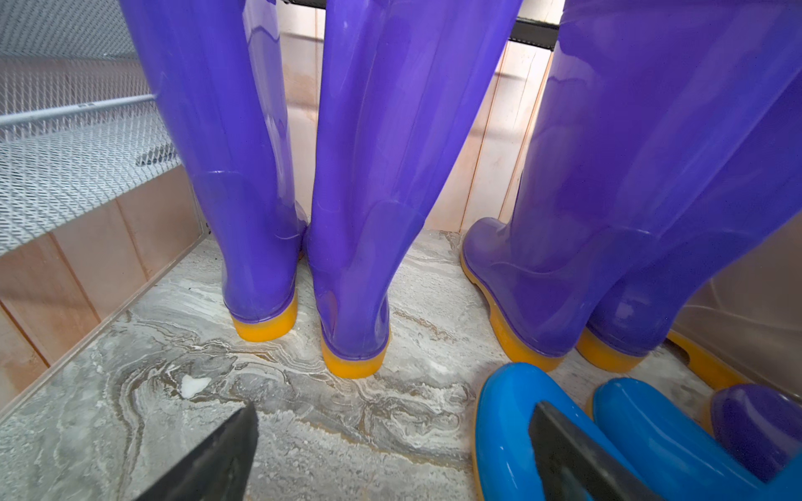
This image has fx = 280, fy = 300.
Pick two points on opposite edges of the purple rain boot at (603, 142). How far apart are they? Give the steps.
True size ≈ 13.2 cm
Edges: (543, 95), (686, 208)
Size in the image = √((686 − 543)² + (208 − 95)²) = 182 px
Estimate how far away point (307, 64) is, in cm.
38.4
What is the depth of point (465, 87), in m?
0.125
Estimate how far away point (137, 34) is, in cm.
12.3
